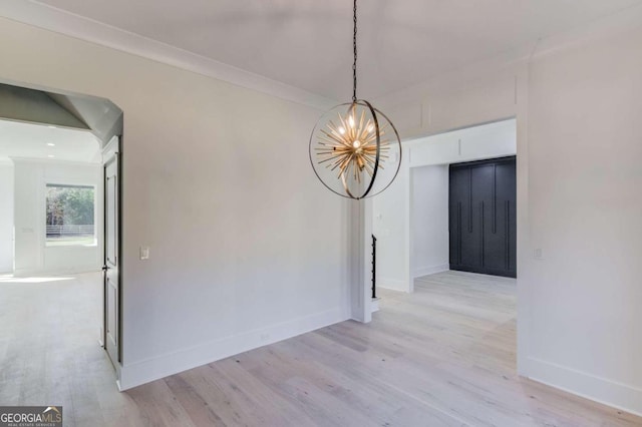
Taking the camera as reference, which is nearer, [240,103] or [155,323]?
[155,323]

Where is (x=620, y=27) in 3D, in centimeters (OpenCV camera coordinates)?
(237, -147, 248)

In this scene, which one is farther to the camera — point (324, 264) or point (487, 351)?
point (324, 264)

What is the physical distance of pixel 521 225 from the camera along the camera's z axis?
3.03 meters

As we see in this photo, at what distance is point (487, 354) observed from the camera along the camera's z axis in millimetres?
3494

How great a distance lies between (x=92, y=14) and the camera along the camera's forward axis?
2.46 metres

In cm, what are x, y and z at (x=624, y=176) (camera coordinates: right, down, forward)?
(242, -29, 250)

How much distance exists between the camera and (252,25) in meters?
2.61

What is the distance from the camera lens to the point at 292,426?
231cm

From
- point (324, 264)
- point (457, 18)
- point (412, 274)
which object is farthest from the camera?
point (412, 274)

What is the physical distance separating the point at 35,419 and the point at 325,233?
328 centimetres

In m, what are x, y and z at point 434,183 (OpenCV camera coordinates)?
(2.94, -0.76, 8.10)

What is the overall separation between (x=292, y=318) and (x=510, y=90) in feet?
11.5

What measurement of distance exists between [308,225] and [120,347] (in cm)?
238

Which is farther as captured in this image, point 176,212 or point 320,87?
point 320,87

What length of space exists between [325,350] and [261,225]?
1.63m

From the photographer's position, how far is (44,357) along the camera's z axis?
343 centimetres

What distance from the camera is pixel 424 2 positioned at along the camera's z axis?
7.54ft

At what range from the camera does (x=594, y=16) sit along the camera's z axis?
2.49m

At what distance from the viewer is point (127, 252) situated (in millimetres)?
2807

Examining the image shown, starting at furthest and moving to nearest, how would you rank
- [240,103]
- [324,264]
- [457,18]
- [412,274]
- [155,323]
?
[412,274] > [324,264] > [240,103] > [155,323] > [457,18]

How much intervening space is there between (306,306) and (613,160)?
136 inches

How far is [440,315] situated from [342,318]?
5.11ft
